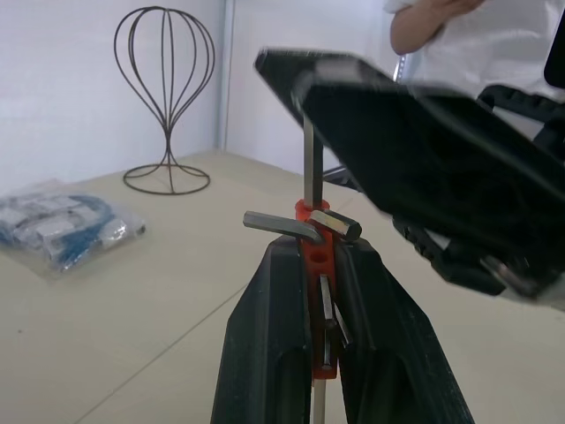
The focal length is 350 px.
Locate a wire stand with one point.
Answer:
[165, 98]

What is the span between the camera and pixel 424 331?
63 mm

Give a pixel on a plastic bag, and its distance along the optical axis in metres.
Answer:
[62, 221], 0.425 metres

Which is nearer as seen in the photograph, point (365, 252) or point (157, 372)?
point (365, 252)

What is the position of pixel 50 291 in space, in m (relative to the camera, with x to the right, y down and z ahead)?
(-0.237, 0.078, 0.350)

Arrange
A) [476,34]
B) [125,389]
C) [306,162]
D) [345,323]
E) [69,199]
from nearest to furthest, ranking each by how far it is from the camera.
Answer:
1. [345,323]
2. [306,162]
3. [125,389]
4. [69,199]
5. [476,34]

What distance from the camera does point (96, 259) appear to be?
1.342 ft

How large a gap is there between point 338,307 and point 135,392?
0.253 metres

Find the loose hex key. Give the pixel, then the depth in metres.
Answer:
(307, 159), 0.089 metres

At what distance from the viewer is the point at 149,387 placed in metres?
0.266

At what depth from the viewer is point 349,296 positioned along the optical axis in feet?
0.224

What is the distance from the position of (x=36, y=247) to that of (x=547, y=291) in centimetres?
46.6

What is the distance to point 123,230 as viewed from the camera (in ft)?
1.457

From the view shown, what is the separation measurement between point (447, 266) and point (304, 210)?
4.2 cm

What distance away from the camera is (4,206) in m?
0.447

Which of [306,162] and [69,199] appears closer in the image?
[306,162]

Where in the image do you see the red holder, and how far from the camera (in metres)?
(316, 242), 0.083 metres

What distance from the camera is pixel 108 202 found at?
19.60 inches

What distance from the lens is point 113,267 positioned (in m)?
0.399

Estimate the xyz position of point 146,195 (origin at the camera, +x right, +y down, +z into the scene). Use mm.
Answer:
(-233, -32, 593)

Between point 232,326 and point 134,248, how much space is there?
41.3cm
